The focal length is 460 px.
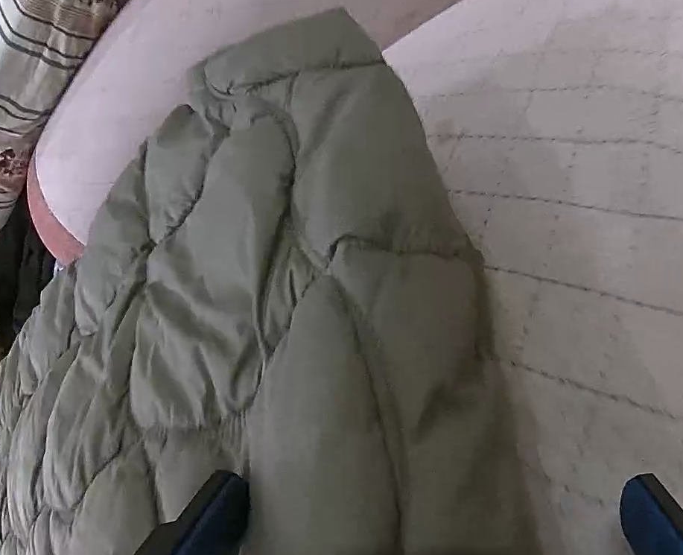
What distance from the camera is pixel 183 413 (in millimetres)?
131

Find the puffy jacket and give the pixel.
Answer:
(291,314)

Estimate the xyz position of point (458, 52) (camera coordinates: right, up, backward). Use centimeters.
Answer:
(7.3, 16.1, -28.7)

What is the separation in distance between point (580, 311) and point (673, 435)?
0.06 metres

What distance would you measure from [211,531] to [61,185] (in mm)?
517

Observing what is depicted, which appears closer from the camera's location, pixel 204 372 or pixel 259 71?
pixel 204 372

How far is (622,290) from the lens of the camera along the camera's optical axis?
141 millimetres

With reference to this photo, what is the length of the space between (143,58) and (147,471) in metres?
0.40

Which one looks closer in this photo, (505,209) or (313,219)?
(313,219)

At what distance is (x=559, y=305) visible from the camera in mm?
157

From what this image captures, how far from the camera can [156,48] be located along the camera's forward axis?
1.241 ft

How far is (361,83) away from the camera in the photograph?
0.14 metres

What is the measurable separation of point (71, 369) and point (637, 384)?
0.23 meters

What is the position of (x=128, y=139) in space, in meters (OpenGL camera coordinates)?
(-0.224, 0.146, -0.424)

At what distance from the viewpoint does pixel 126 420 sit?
145 mm

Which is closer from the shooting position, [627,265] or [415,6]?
[627,265]

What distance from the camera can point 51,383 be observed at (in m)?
0.21

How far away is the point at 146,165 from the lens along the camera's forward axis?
217 mm
